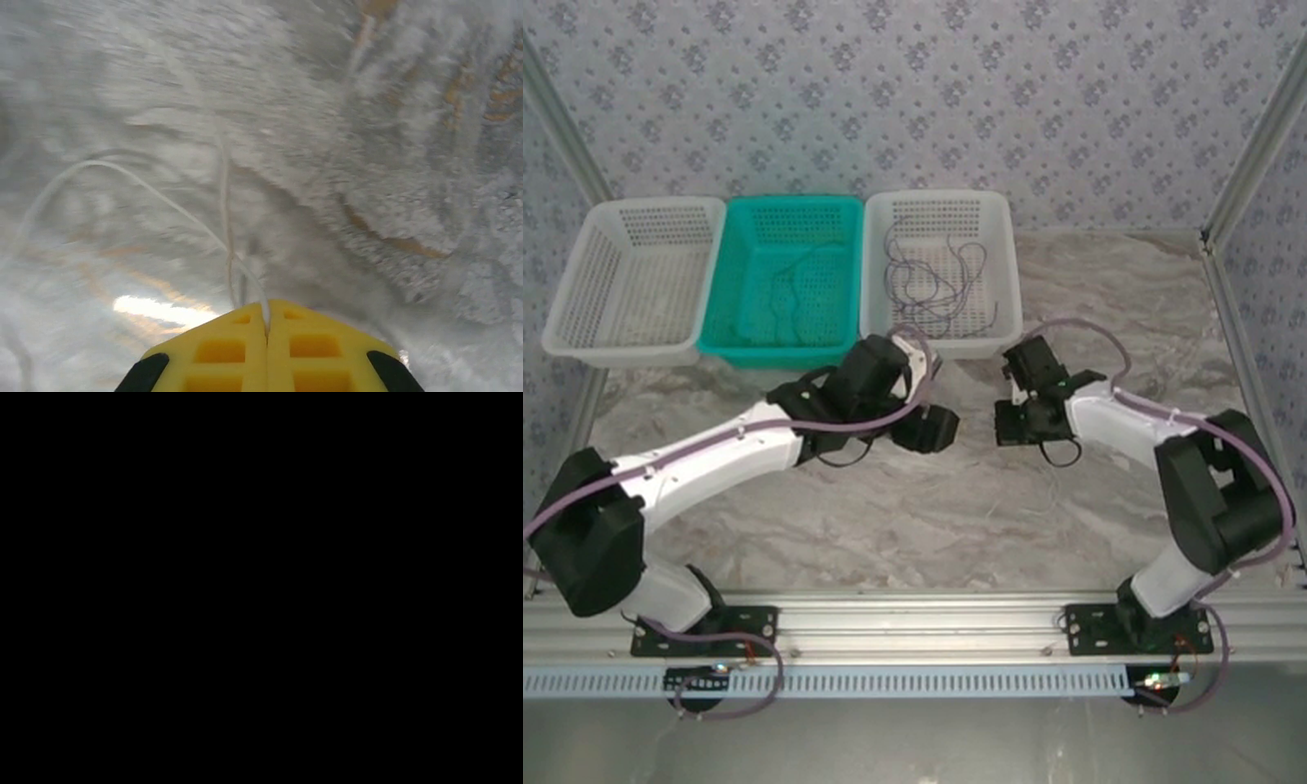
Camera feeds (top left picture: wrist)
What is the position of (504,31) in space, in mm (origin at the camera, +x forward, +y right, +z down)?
(93, 71, -48)

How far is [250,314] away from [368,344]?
0.030m

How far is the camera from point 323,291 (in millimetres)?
110

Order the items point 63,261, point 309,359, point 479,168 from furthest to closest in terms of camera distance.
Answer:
point 63,261 > point 479,168 > point 309,359

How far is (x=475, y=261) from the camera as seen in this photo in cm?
10.1

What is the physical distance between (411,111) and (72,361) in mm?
162

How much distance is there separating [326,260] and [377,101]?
0.179 ft

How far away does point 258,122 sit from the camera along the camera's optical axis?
0.108 metres

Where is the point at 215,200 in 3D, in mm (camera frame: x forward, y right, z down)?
(114, -17, 2)

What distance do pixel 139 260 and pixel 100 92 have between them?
6.4 centimetres

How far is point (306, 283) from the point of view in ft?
0.364

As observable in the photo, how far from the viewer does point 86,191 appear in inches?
4.82

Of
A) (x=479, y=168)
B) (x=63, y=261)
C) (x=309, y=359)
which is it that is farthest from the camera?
(x=63, y=261)

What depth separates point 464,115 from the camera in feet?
0.317

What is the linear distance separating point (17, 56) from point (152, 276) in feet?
0.325

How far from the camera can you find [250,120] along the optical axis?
0.356 ft

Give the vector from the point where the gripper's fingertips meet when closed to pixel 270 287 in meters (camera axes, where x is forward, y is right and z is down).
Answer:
(0.020, 0.002, -0.003)

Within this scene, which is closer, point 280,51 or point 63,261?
point 280,51

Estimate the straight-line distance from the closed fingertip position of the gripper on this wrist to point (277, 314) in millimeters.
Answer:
13

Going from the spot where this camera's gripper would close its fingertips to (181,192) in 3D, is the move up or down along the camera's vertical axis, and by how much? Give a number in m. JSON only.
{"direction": "up", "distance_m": 0.037}

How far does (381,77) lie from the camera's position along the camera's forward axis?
0.327 feet

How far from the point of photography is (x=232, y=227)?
0.372 feet

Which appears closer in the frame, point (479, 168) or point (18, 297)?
point (479, 168)

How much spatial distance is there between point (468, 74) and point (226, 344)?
102mm

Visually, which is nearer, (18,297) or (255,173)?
(255,173)

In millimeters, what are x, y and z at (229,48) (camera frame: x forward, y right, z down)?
(107, -11, -50)

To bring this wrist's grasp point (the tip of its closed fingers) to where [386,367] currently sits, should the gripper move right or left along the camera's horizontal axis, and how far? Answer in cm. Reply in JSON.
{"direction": "right", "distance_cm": 2.1}
